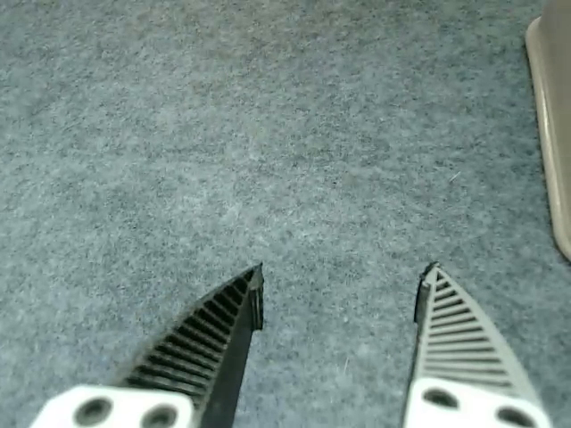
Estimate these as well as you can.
- Need the closer of the spot at x=359, y=299 and the spot at x=88, y=21 to the camera.
- the spot at x=359, y=299
- i need the depth for the spot at x=439, y=258
No need to be exact.
- 17 cm
- Which of these two is further from the camera: the spot at x=53, y=332, the spot at x=376, y=354?
- the spot at x=53, y=332
- Tell me if the spot at x=144, y=26 is beyond 10 cm from the camera.
- yep
- Depth reading at the spot at x=141, y=97? No need to be exact.
- 24 cm
